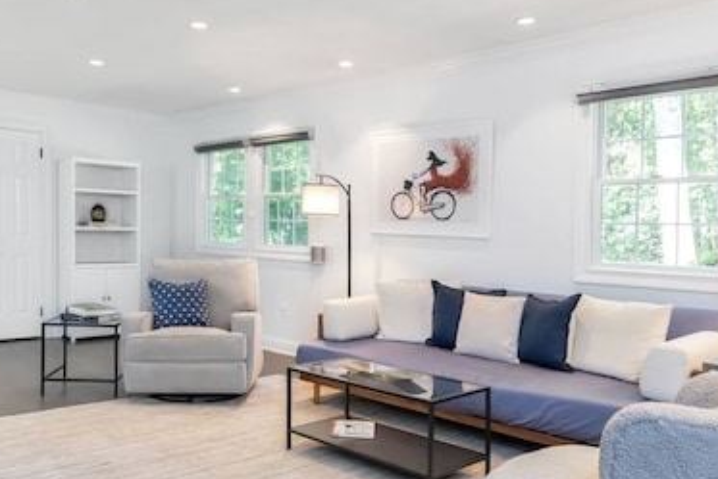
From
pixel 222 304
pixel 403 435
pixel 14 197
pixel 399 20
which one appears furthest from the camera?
pixel 14 197

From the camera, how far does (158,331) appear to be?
4.59 meters

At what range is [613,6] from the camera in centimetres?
420

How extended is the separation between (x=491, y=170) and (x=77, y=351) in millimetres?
4058

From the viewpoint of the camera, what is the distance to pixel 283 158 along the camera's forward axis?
6854mm

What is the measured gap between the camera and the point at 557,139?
4797 mm

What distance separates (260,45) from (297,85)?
1343 millimetres

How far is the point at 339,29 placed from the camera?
4.64m

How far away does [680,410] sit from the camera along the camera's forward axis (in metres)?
1.74

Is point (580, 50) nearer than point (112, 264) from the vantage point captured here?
Yes

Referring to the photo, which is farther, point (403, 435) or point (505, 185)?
point (505, 185)

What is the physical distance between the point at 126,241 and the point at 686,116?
18.9 ft

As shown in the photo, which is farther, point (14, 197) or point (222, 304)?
point (14, 197)

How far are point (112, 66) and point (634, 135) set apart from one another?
12.9ft

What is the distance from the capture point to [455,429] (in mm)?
4106

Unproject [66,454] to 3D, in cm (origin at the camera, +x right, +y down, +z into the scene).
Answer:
(-150, 110, 347)

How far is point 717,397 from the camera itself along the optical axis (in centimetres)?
207

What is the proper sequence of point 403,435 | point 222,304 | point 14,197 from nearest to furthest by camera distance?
point 403,435 < point 222,304 < point 14,197

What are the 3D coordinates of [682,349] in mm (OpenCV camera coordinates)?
(1438, 498, 3270)

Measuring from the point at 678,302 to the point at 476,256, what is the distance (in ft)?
4.62

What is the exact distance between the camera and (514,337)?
4252 millimetres

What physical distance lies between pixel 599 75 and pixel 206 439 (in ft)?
10.5

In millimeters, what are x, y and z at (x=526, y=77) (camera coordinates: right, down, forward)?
(1102, -1061, 4966)
